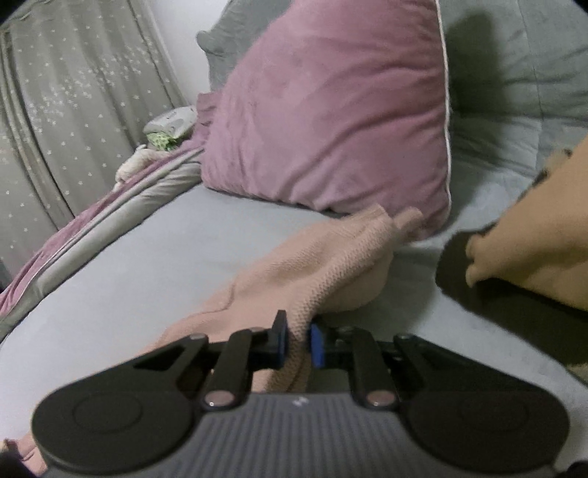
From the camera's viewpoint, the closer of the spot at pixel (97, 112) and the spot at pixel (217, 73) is the spot at pixel (217, 73).
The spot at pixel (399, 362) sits 0.08 m from the camera.
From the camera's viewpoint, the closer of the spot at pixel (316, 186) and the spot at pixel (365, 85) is the spot at pixel (365, 85).
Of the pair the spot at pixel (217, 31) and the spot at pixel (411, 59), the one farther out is the spot at pixel (217, 31).
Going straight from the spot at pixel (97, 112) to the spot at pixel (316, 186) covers 2.18 m.
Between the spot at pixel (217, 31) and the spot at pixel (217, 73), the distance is 0.22 m.
